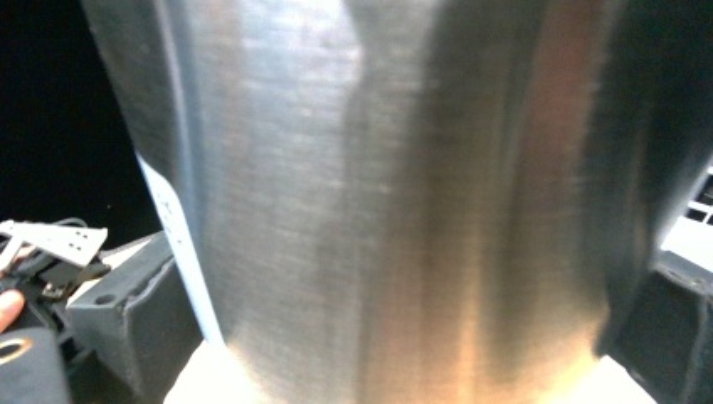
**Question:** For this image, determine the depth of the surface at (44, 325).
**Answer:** 33.6 centimetres

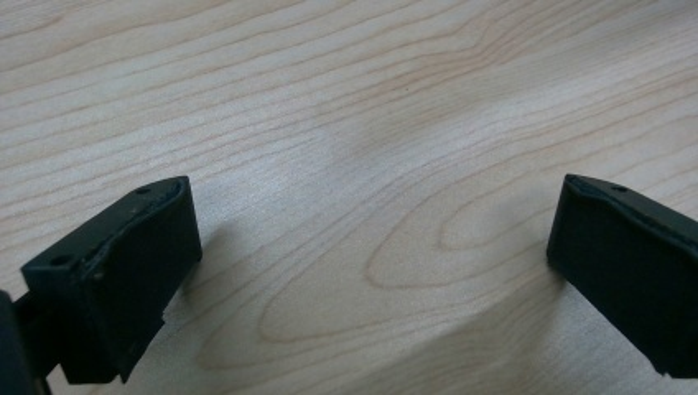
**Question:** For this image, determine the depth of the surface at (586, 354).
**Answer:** 8.6 centimetres

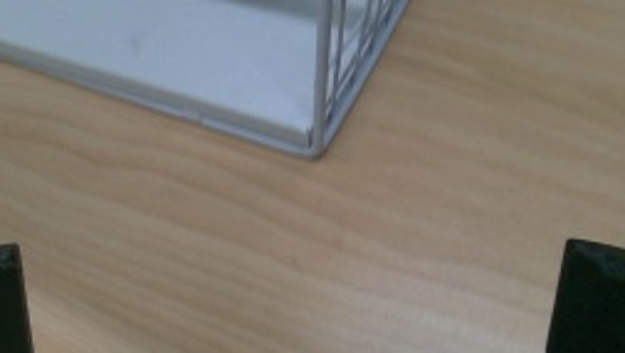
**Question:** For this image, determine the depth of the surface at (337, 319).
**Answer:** 18.6 centimetres

